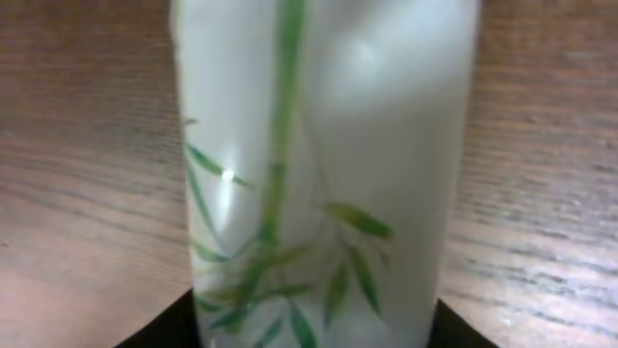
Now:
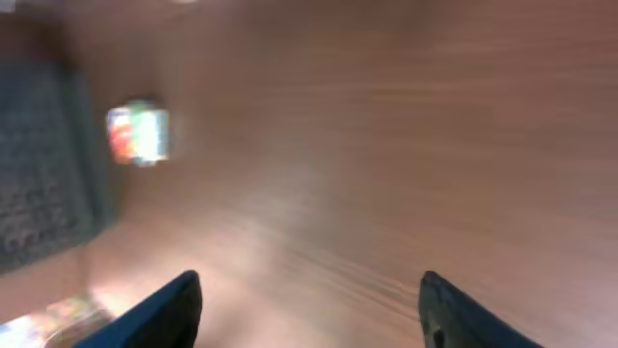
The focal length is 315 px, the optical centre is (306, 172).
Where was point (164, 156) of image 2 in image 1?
out of view
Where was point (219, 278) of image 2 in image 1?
[54, 294]
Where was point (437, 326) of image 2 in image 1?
on the gripper
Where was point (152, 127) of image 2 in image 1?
out of view
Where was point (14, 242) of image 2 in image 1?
out of view
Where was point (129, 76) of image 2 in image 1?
out of view
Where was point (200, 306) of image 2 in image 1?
on the gripper
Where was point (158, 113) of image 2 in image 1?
out of view
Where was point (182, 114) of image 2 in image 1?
out of view
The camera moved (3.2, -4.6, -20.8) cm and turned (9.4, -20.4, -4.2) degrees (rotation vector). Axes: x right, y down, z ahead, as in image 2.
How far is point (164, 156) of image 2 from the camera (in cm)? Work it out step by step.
In image 1: out of view, so can't triangulate
Depth by eye ≈ 44.4 cm
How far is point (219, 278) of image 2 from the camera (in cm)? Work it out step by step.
In image 1: (54, 294)
Lens distortion: small
Without the rotation = (54, 294) rotated by (-9.4, 20.4, 4.2) degrees = (184, 314)
Parallax in y = 314 - 278 = 36 px
Pixels from centre = 314 - 172 = 142 px
Depth = (focal length · move down - pixels from centre · move ahead) / parallax = (315 · (-4.6) - 142 · (-20.8)) / 36 = (-1449 - (-2953.6)) / 36 = 1504.6 / 36 = 41.8 cm
